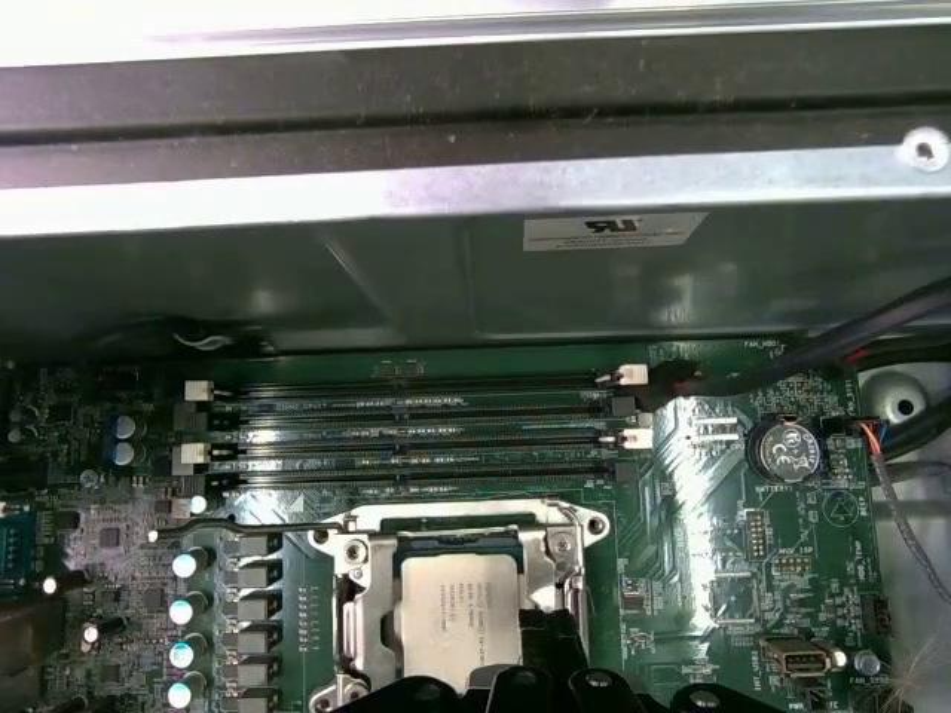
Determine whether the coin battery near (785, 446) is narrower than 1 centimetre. no
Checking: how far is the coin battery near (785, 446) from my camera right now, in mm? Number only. 197
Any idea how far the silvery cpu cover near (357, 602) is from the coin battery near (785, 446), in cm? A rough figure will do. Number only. 15
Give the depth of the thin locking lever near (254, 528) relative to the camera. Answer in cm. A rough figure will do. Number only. 20
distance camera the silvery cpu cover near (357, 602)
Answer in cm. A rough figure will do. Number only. 19
